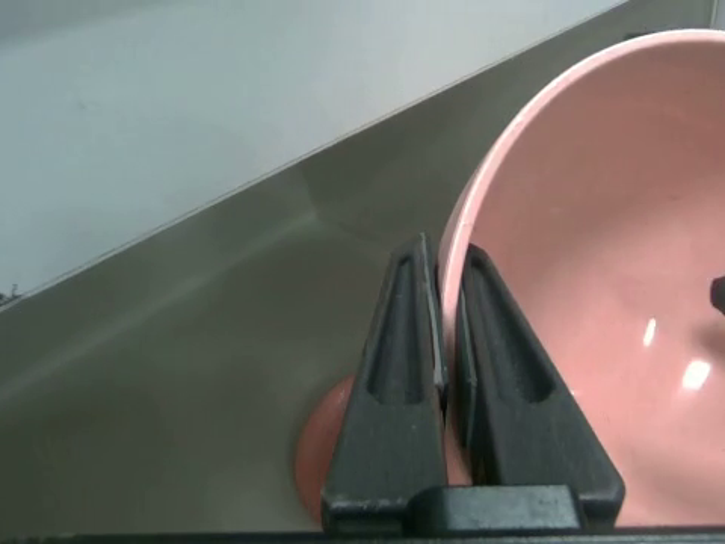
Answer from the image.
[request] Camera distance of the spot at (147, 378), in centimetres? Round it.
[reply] 51 cm.
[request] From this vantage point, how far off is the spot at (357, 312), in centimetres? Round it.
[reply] 55 cm.
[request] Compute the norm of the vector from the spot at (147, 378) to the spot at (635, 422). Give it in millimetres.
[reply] 478 mm.
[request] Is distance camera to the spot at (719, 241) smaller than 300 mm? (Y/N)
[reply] Y.
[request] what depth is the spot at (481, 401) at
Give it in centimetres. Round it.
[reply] 7 cm.
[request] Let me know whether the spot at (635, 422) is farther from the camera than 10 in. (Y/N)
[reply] N.
